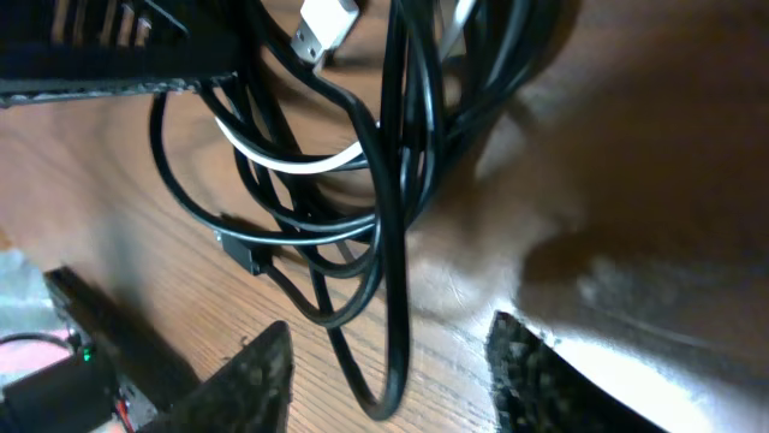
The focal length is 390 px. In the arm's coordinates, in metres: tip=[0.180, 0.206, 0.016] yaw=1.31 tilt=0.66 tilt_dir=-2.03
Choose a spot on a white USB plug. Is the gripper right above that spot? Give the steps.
White USB plug: pixel (319, 35)
Spot straight below the gripper: (443, 304)
Offset right in the picture ≈ -0.042 m
Offset up in the picture ≈ 0.078 m
Picture right, in the arm's axes = (cos(yaw), sin(yaw)) = (cos(1.31), sin(1.31)) = (0.258, 0.966)
Picture up, in the arm's axes = (-sin(yaw), cos(yaw)) = (-0.966, 0.258)
Move = offset right × picture right + offset up × picture up = -0.042 × (0.258, 0.966) + 0.078 × (-0.966, 0.258) = (-0.086, -0.020) m
New position = tip + move = (0.180, 0.206) + (-0.086, -0.020) = (0.094, 0.186) m
Distance to move = √((-0.086)² + (-0.020)²) = 0.088 m
Lined up (within 0.02 m)? 0.088 ≥ 0.02, so no
